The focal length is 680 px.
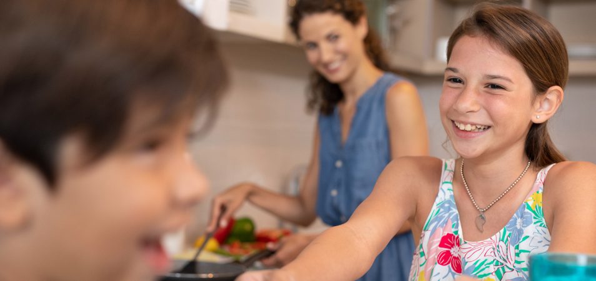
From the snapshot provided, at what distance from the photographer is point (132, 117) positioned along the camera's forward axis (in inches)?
15.9

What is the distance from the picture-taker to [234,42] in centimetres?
255

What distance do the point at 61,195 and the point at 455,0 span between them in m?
3.07

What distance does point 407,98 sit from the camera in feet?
6.24

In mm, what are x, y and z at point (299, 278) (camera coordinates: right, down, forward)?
(2, 194, 957)

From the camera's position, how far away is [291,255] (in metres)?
1.69

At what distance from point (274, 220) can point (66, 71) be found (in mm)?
2531

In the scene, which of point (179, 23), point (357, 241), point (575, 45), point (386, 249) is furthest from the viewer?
point (575, 45)

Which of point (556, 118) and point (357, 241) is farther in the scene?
point (556, 118)

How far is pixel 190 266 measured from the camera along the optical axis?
1621 mm

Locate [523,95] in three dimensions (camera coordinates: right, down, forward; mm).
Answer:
(408, -81, 1229)

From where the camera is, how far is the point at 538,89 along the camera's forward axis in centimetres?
124

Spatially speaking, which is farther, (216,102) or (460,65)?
(460,65)

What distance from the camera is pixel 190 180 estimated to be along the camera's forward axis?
0.44 metres

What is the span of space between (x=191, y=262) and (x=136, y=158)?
127cm

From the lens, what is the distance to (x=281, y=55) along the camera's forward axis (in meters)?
2.92

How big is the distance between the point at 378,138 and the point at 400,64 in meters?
0.86

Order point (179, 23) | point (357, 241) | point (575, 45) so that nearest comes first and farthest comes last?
point (179, 23) → point (357, 241) → point (575, 45)

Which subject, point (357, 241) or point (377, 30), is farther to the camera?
point (377, 30)

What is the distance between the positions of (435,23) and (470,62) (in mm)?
1911

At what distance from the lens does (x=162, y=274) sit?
0.50m

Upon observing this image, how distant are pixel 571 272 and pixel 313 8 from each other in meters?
1.47

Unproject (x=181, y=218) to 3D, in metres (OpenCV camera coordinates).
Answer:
(-0.08, 0.05, 0.44)
